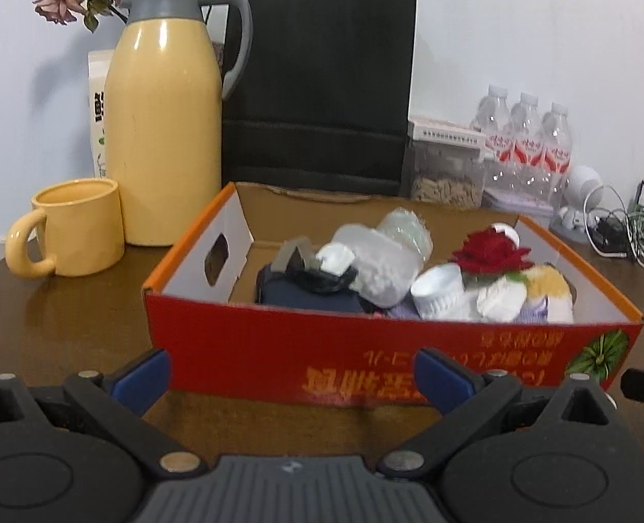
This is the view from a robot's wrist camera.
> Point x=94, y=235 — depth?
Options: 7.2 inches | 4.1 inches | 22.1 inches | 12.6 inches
12.6 inches
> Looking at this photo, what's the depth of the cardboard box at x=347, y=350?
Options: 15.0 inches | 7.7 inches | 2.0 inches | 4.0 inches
7.7 inches
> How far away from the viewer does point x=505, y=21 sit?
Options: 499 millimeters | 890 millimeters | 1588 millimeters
499 millimeters
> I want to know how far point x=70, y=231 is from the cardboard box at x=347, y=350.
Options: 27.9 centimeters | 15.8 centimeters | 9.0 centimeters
27.9 centimeters
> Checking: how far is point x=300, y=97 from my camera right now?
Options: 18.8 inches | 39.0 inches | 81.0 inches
18.8 inches
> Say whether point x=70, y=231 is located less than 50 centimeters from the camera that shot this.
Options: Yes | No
Yes
